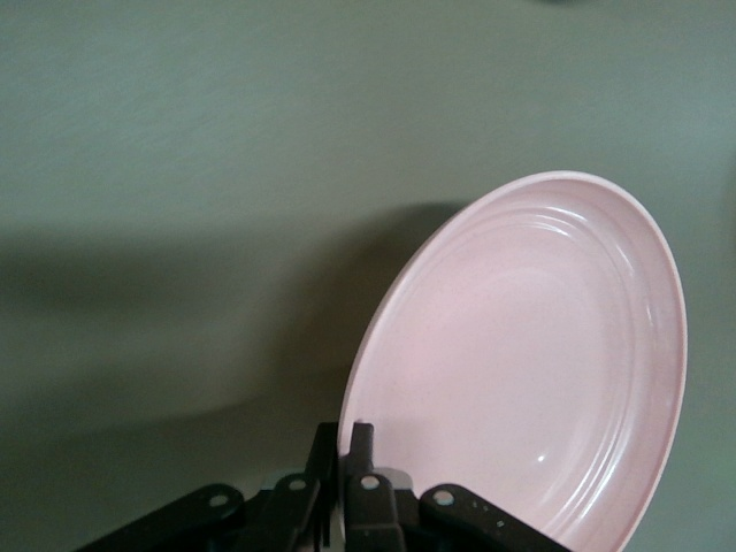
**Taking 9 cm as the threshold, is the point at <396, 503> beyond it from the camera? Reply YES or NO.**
YES

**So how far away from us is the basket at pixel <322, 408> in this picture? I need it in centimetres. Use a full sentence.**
The camera can't see the basket from here.

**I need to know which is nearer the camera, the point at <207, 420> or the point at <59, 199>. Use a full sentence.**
Of the point at <207, 420> and the point at <59, 199>, the one in front from the camera's view is the point at <59, 199>.

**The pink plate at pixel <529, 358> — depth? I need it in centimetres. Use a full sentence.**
Measured from the camera, the pink plate at pixel <529, 358> is 18.4 cm away.

